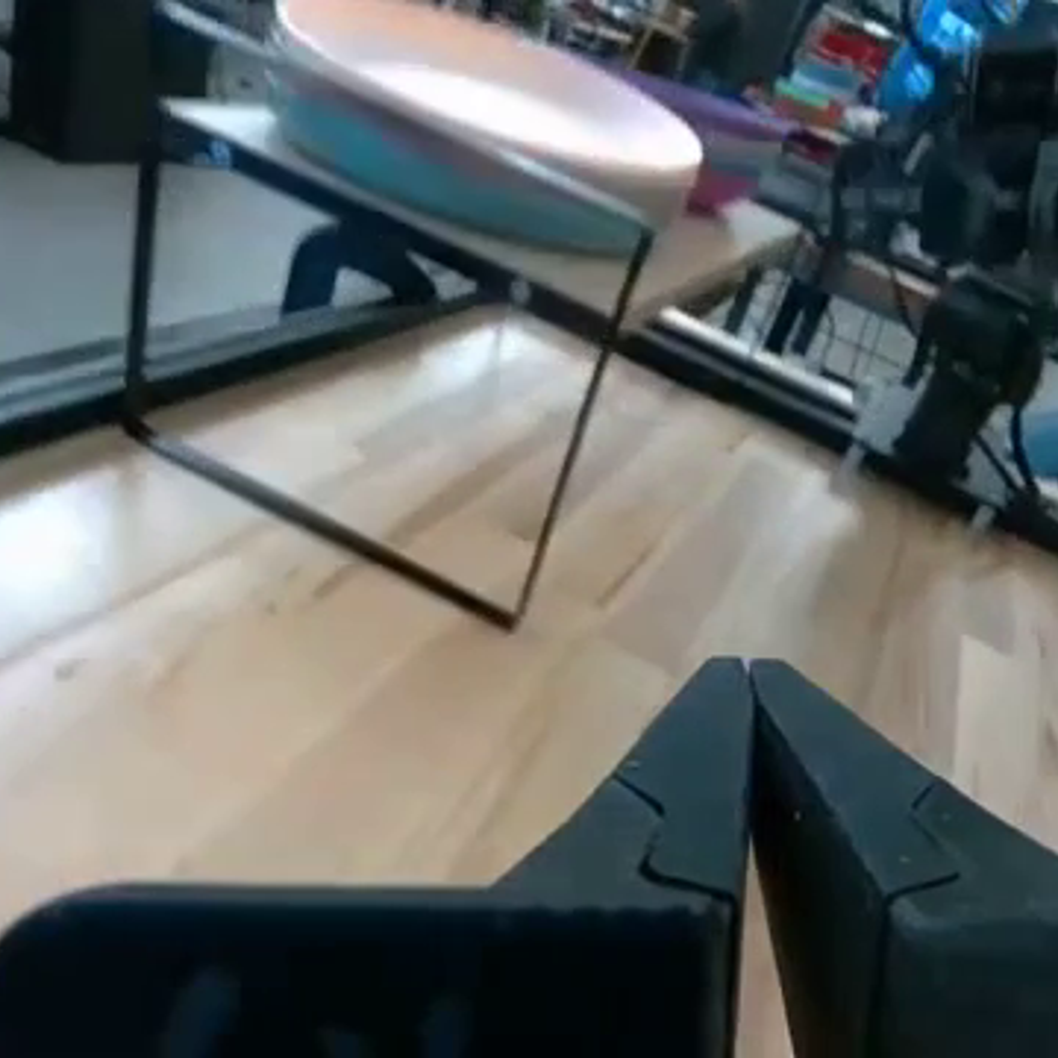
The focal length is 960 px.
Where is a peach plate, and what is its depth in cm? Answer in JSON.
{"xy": [412, 86], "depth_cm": 36.3}
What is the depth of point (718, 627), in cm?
47.0
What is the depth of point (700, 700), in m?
0.092
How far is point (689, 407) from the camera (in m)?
0.722
